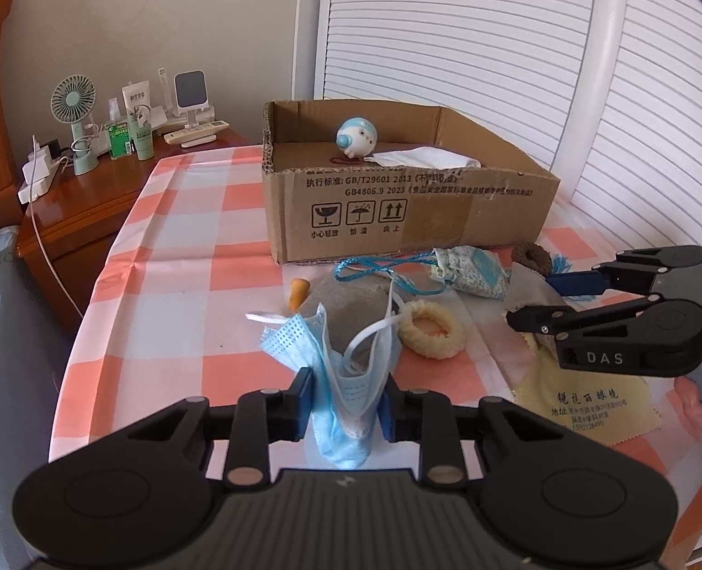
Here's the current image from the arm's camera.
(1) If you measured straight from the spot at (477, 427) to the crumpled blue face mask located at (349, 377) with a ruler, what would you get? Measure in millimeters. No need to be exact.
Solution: Roughly 55 mm in a straight line.
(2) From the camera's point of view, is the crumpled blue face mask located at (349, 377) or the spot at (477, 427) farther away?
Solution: The farther one is the crumpled blue face mask located at (349, 377).
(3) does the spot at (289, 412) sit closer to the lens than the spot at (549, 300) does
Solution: Yes
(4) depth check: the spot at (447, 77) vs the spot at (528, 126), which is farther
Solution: The spot at (447, 77).
